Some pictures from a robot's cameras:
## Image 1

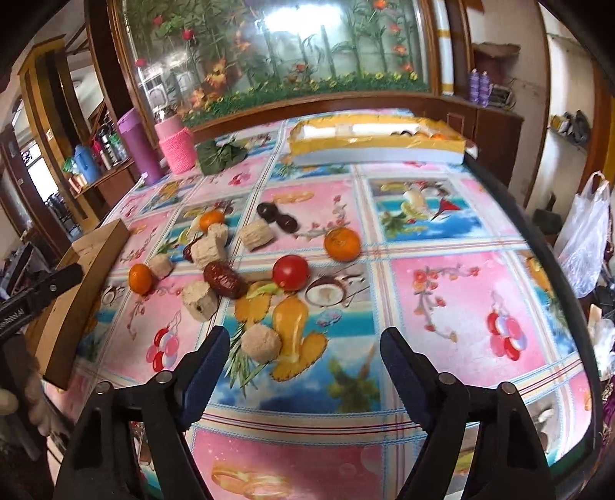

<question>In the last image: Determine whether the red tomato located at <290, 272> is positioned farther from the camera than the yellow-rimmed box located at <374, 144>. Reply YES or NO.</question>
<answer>NO</answer>
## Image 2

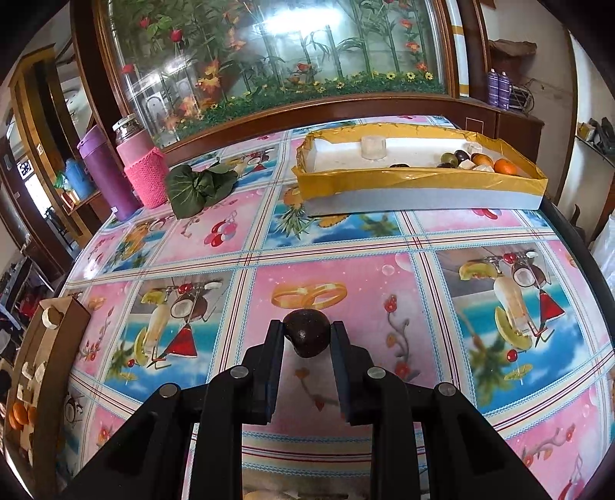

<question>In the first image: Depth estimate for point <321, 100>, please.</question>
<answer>104.3 cm</answer>
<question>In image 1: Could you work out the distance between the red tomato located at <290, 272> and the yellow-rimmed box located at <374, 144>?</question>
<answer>25.3 cm</answer>
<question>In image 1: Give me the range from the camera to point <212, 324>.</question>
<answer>19.1 cm</answer>
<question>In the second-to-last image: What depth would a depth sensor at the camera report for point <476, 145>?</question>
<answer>96.8 cm</answer>
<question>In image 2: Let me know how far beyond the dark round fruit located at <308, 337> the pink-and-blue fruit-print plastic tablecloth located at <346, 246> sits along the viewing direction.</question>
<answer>7.4 cm</answer>
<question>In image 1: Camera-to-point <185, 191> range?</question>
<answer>40.9 cm</answer>
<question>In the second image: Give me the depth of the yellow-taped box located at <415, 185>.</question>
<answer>18.4 cm</answer>
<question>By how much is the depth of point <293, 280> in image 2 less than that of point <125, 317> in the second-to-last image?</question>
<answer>3.2 cm</answer>
